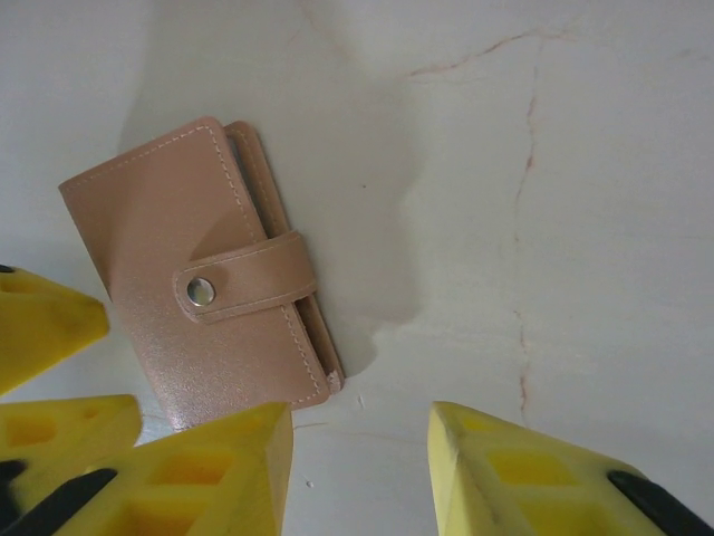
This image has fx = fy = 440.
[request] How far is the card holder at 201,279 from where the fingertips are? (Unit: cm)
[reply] Something like 7.8 cm.
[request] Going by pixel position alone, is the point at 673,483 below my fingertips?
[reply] Yes.
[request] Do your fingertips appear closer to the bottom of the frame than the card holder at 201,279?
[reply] Yes.
